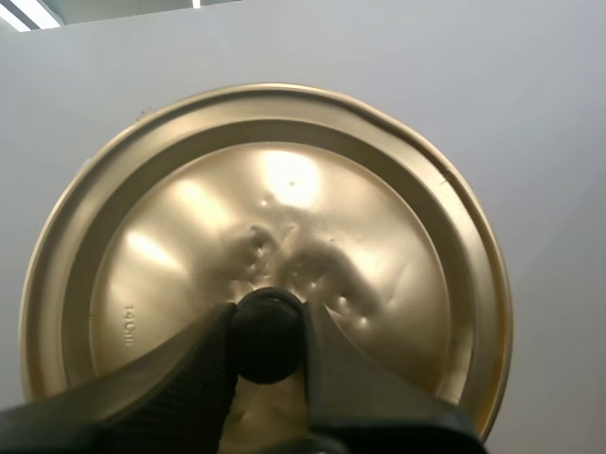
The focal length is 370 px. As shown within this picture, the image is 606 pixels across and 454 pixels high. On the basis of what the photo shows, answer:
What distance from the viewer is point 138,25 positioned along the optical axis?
12.65 inches

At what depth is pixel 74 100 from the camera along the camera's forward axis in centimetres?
31.6

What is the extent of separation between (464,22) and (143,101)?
1.156 ft

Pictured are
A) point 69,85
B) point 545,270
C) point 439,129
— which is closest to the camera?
point 69,85

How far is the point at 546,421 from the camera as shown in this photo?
0.553 m

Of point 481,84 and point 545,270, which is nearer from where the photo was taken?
point 481,84

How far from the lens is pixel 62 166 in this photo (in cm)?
32.2

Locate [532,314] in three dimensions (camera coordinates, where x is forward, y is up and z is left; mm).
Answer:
(515, -125, -315)

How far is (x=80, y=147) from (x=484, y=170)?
44.2cm

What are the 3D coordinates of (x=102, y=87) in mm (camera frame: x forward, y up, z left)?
(320, 122, 182)

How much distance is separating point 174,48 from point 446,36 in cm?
28.9

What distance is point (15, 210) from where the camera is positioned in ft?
1.038

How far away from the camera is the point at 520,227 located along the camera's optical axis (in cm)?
48.7

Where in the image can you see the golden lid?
(276, 246)

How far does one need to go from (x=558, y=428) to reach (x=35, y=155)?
2.508ft

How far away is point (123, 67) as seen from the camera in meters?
0.322

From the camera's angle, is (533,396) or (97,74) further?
(533,396)

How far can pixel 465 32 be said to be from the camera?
0.412 metres
